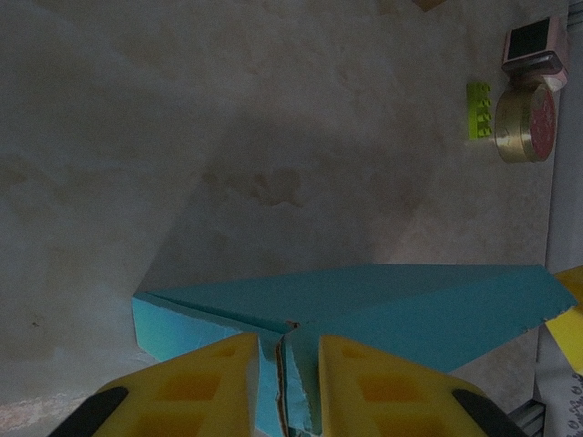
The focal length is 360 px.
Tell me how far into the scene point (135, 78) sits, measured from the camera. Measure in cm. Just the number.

18.5

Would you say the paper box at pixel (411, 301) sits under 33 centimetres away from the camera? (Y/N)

Y

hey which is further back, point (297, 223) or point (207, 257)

point (297, 223)

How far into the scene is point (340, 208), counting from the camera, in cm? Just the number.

28.5

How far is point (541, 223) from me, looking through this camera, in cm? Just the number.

58.8

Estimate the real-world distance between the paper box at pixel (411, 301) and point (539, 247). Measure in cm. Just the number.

59.1

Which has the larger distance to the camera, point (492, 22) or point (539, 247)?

point (539, 247)

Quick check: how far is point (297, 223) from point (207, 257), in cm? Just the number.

7.3

